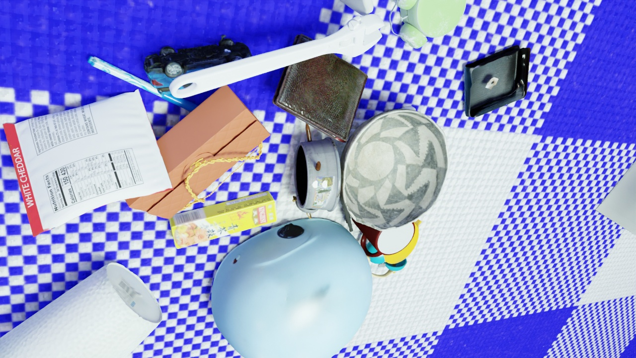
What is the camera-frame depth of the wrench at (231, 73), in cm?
51.8
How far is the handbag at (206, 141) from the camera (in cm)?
56.3
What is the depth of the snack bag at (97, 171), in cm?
49.2
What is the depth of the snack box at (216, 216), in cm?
65.0
